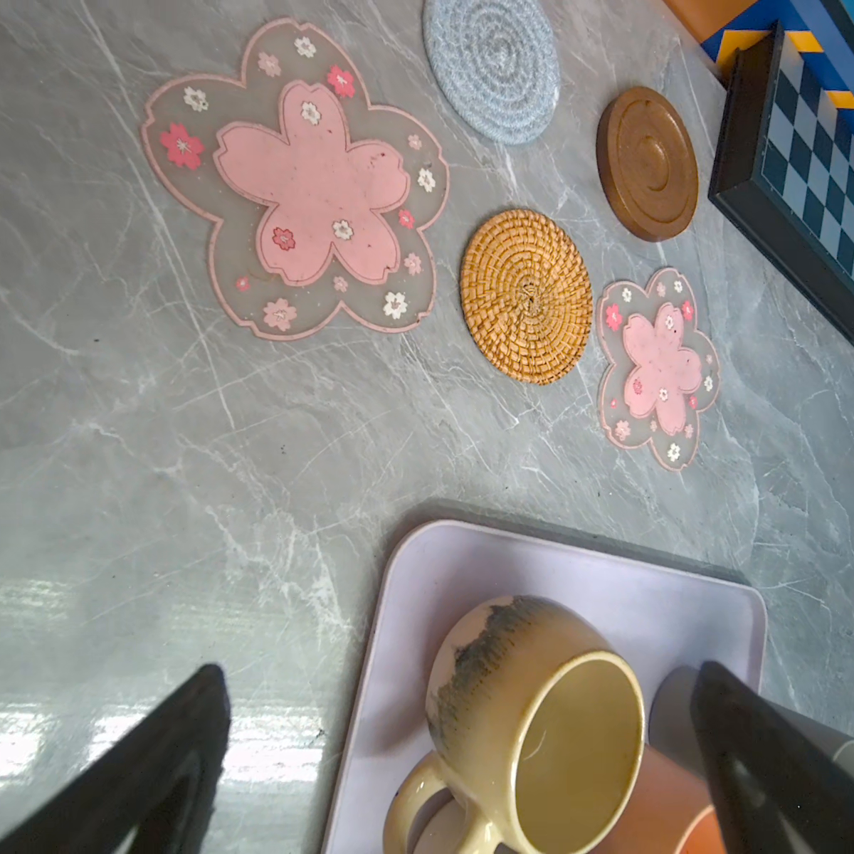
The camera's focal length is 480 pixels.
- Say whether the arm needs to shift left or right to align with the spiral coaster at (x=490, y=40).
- Measured against the claw, the spiral coaster at (x=490, y=40) lies right.
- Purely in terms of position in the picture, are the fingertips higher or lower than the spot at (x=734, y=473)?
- In the picture, the fingertips appear lower than the spot at (x=734, y=473).
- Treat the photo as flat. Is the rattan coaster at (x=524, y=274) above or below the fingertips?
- In the photo, the rattan coaster at (x=524, y=274) is above the fingertips.
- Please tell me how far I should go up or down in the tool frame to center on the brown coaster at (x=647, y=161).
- For the arm to point straight at the brown coaster at (x=647, y=161), its up/down shift in the end effector's frame is 8.8 centimetres up.
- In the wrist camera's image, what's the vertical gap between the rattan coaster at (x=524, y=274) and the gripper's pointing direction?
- On the wrist cam picture, the rattan coaster at (x=524, y=274) is away from where the fingers aim, vertically, by 2.6 centimetres up.
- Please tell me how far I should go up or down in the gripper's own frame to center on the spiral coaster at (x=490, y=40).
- The up/down offset of the spiral coaster at (x=490, y=40) from the tool axis, in the gripper frame, is 15.3 centimetres up.
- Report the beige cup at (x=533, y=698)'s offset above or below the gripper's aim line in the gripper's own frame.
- To bring the jaws onto the beige cup at (x=533, y=698) vertically in the wrist view, the gripper should travel 10.0 centimetres down.
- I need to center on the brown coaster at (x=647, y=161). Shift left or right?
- The brown coaster at (x=647, y=161) is positioned to the gripper's right.
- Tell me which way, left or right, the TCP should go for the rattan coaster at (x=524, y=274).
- In this image, the rattan coaster at (x=524, y=274) sits on the gripper's right.
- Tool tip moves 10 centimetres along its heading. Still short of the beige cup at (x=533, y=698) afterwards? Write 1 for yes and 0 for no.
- 0
